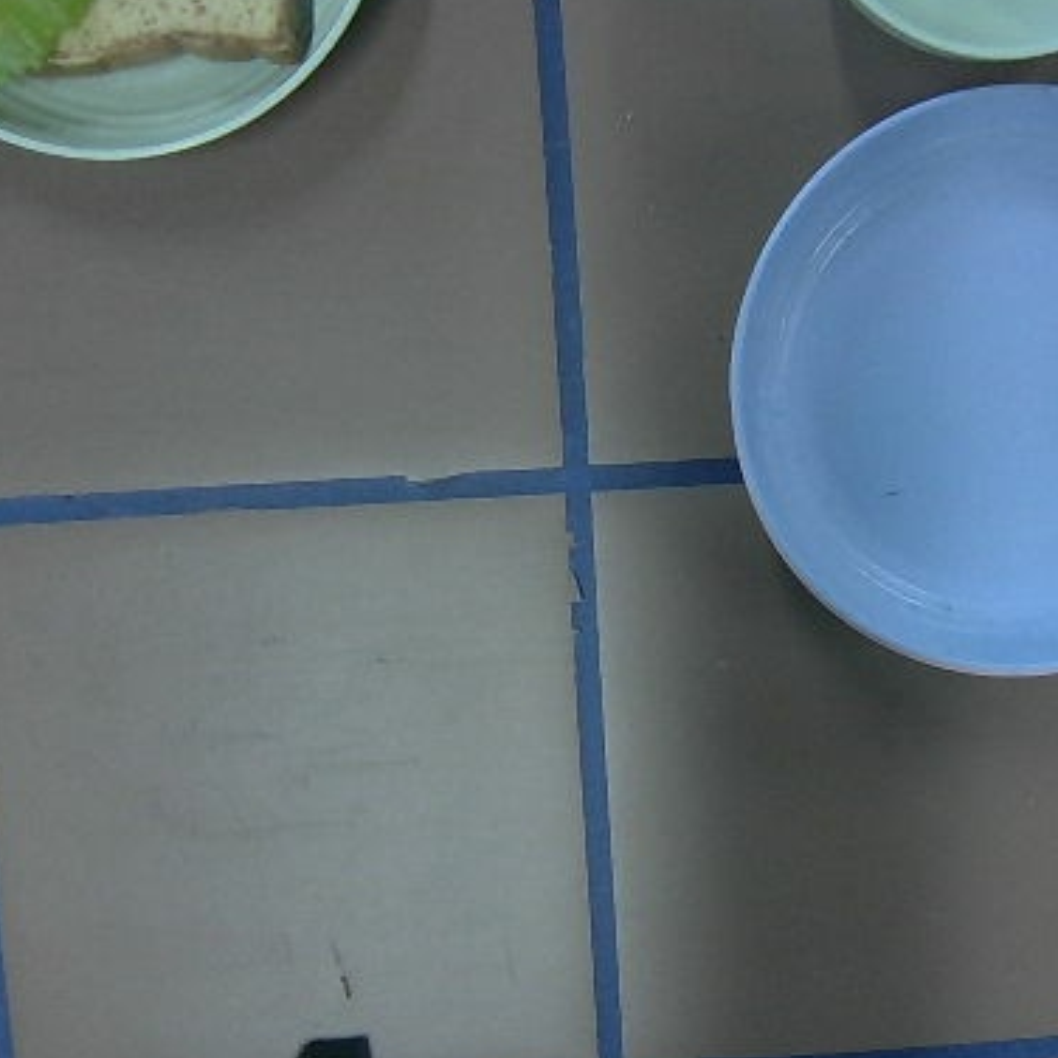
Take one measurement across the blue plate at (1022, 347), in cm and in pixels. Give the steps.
Actual span ~ 20.7 cm
Edges: (1018, 85), (1018, 673)
Span in the image = 673 - 85 = 588 px
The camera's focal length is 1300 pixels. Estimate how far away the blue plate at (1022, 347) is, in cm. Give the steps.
Depth = focal length * actual span / span in the image = 1300 * 20.7 / 588 = 45.8 cm
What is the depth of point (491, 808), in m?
0.509
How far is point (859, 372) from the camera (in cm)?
48.3
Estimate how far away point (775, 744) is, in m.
0.508
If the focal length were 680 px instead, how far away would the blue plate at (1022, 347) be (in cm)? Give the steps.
Depth = focal length * actual span / span in the image = 680 * 20.7 / 588 = 23.9 cm
